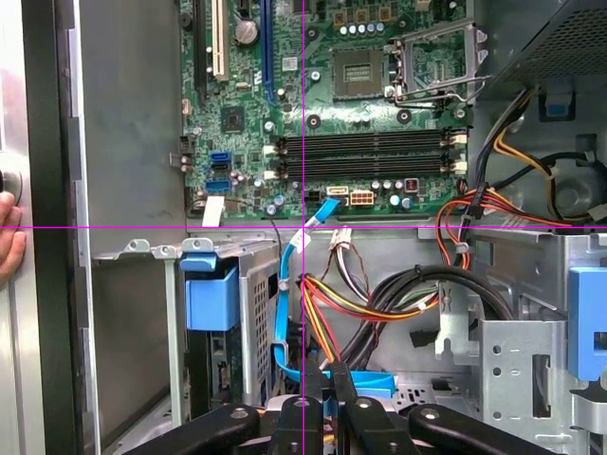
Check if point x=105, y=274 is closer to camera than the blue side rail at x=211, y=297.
no
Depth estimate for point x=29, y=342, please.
The depth of point x=29, y=342 is 0.395 metres.
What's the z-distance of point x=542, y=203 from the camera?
From where the picture was taken, point x=542, y=203 is about 0.303 metres away.
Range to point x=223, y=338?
Point x=223, y=338 lies at roughly 0.197 metres from the camera.
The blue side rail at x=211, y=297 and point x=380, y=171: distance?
The blue side rail at x=211, y=297 and point x=380, y=171 sit about 0.182 metres from each other.
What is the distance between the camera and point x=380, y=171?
The scene depth at point x=380, y=171 is 0.309 metres.
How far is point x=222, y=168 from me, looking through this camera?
The photo places point x=222, y=168 at a depth of 0.328 metres.
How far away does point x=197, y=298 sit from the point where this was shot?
Point x=197, y=298 sits 0.193 metres from the camera.
